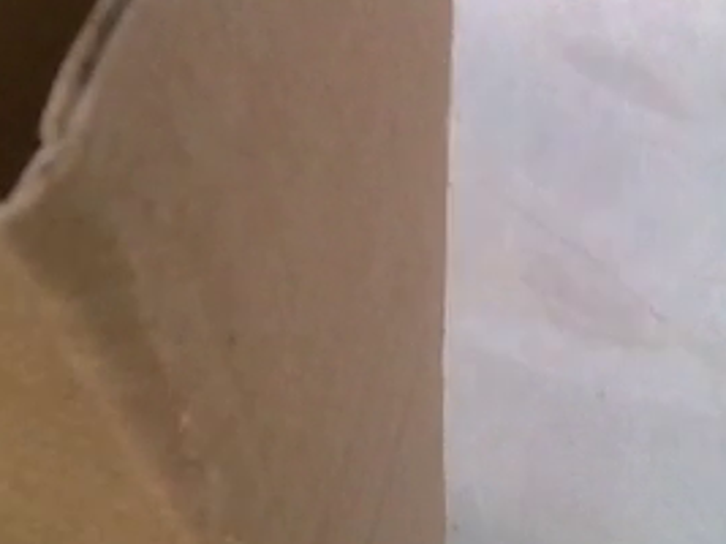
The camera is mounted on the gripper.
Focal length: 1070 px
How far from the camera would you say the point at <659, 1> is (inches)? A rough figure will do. The depth is 11 in.
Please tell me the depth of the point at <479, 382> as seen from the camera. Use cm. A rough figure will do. The camera is 24 cm from the point at <479, 382>.
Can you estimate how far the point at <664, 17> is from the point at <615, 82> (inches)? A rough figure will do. I'd say 1 in.
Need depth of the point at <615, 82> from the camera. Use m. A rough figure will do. About 0.28 m from the camera.
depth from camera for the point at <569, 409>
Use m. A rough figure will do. Roughly 0.23 m from the viewpoint.
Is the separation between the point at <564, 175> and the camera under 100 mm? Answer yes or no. No.
